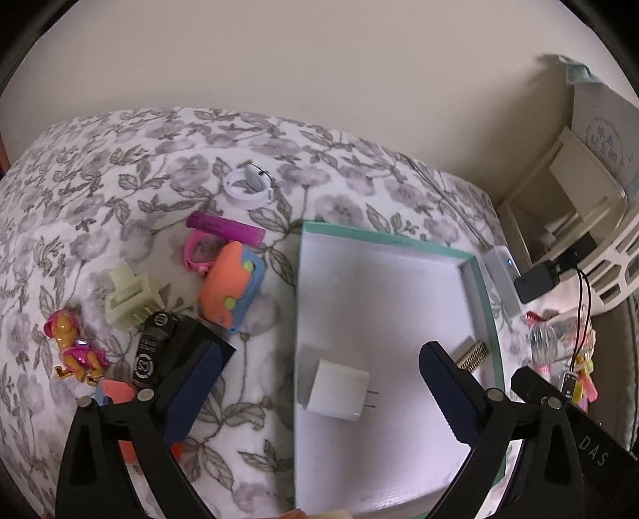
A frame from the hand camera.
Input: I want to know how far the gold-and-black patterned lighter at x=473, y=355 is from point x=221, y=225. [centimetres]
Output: 29.0 centimetres
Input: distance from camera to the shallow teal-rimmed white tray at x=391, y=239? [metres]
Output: 0.255 metres
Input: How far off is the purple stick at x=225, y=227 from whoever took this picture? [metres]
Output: 0.213 metres
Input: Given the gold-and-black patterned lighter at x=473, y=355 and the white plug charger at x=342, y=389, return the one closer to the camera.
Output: the white plug charger
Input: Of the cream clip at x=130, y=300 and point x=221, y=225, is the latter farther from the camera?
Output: yes
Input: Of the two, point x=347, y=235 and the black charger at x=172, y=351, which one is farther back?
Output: point x=347, y=235
